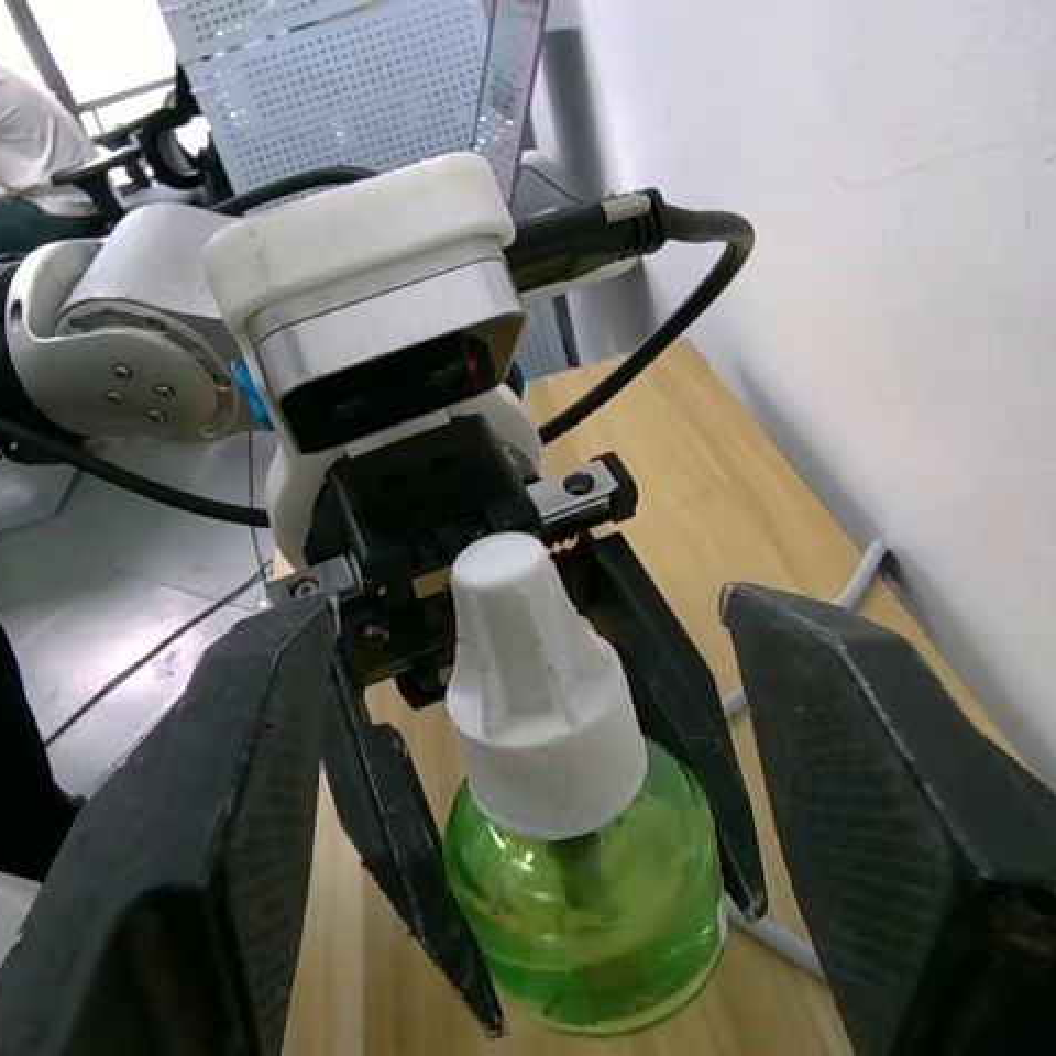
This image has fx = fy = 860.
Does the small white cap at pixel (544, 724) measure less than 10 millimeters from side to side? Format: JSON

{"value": false}

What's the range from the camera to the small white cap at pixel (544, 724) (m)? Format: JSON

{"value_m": 0.117}

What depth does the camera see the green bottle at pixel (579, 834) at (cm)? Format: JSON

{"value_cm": 12.3}

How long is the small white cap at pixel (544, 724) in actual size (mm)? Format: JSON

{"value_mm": 45}

